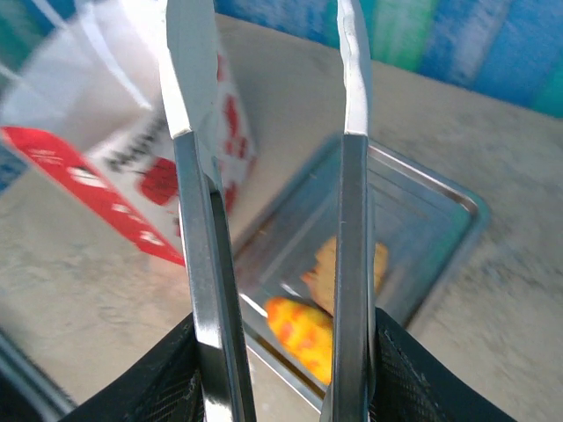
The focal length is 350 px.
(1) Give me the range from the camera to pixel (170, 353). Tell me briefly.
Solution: Roughly 6.8 centimetres.
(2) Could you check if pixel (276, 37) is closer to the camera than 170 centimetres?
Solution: yes
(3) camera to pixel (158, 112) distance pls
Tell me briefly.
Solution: It's 29.6 centimetres away.
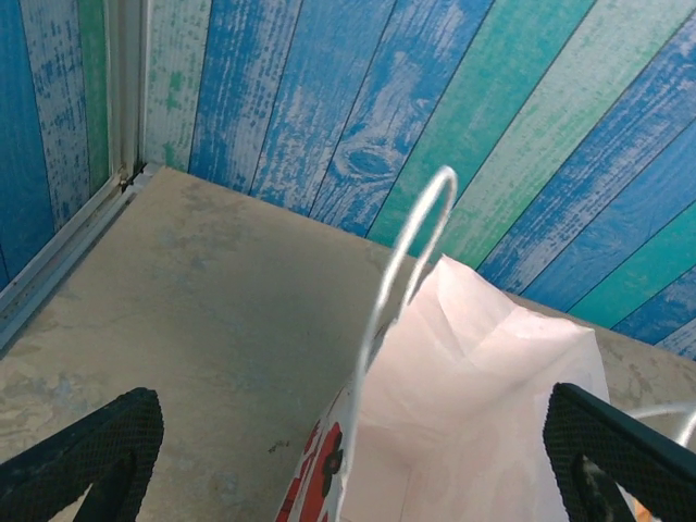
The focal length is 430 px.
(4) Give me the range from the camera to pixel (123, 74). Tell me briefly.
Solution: Roughly 50.6 centimetres.
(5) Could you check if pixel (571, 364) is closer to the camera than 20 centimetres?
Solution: no
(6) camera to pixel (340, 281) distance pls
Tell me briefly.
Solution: It's 57.7 centimetres away.
